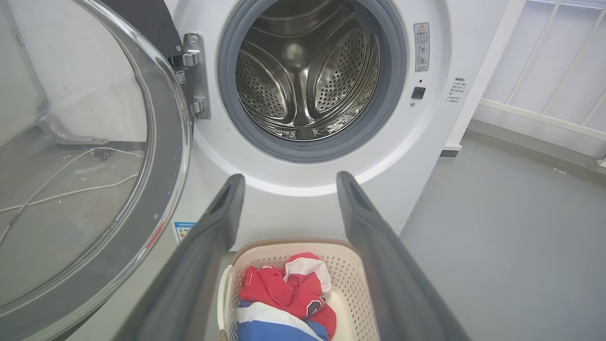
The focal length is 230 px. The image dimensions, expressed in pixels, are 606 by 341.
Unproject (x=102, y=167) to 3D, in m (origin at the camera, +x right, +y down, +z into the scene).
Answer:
(-0.223, 0.005, 0.256)

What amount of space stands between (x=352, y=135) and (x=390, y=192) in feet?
0.594

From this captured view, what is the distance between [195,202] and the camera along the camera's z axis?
1.683 ft

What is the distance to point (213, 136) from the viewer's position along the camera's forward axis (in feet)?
1.489

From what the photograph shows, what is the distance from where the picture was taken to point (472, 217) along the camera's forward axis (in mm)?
873

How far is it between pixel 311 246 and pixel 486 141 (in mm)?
1586

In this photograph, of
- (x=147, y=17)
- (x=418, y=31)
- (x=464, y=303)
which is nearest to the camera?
(x=147, y=17)

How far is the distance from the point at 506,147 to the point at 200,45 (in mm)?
1835

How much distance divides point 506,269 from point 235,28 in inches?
38.07

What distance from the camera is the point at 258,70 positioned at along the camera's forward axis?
2.434 ft

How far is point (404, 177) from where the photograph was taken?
536mm

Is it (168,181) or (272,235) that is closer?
(168,181)

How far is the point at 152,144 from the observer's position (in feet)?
0.969

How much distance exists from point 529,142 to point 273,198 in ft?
5.890

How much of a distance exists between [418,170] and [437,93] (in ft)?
0.574

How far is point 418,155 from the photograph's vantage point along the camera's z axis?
0.505 m

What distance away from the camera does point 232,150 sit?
0.474 meters

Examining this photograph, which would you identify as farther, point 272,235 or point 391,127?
point 272,235

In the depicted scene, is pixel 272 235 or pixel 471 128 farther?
pixel 471 128

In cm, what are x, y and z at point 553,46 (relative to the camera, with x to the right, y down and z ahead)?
(144.5, -67.3, 122.9)

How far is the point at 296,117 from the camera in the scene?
85.0cm

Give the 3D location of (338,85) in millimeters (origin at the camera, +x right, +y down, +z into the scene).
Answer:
(128, -265, 783)

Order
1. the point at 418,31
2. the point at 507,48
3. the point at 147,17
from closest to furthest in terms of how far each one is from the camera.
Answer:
the point at 147,17 → the point at 418,31 → the point at 507,48
